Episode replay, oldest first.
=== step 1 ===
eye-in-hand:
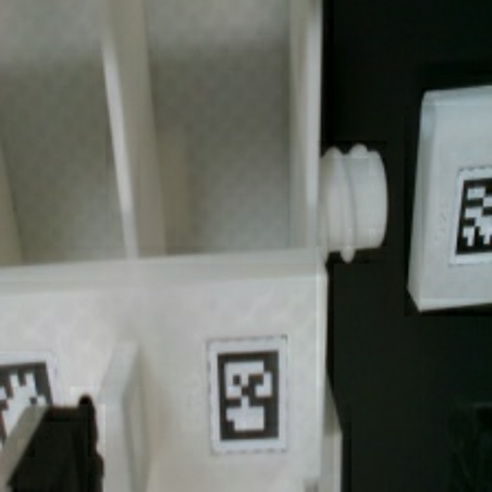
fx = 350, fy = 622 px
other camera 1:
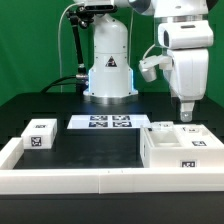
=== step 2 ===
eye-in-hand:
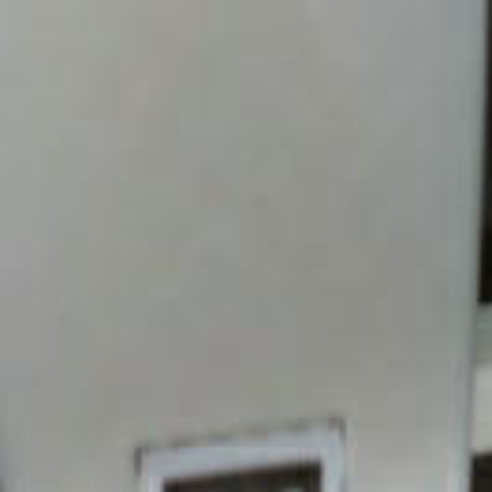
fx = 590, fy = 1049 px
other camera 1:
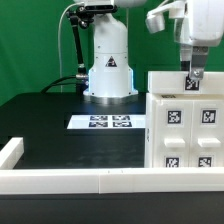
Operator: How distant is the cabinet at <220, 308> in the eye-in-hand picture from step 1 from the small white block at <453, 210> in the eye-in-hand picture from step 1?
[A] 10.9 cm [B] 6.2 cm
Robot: [A] 10.9 cm
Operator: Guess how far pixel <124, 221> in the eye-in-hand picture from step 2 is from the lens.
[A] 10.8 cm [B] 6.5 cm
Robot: [B] 6.5 cm
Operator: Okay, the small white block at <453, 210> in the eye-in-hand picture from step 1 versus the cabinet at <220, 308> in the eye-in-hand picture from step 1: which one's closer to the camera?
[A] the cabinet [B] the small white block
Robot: [A] the cabinet
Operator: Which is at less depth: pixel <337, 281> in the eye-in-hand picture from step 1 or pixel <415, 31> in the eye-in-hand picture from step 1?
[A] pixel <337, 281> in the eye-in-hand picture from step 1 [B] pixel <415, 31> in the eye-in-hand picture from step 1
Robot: [B] pixel <415, 31> in the eye-in-hand picture from step 1
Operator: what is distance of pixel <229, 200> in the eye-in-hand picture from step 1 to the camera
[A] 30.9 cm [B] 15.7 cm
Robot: [B] 15.7 cm
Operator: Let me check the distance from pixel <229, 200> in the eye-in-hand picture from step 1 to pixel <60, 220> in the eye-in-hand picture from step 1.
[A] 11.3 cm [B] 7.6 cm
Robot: [B] 7.6 cm
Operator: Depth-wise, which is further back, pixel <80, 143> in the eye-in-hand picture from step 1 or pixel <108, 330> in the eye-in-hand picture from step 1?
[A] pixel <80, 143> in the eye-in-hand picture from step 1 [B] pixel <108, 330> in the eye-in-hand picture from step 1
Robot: [A] pixel <80, 143> in the eye-in-hand picture from step 1
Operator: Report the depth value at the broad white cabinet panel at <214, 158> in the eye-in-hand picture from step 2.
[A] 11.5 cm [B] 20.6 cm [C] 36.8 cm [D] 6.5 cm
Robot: [D] 6.5 cm
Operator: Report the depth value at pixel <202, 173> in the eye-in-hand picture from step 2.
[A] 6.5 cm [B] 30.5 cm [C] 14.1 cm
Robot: [A] 6.5 cm
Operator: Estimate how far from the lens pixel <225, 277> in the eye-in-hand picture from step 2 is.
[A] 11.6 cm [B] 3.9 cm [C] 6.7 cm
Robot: [C] 6.7 cm
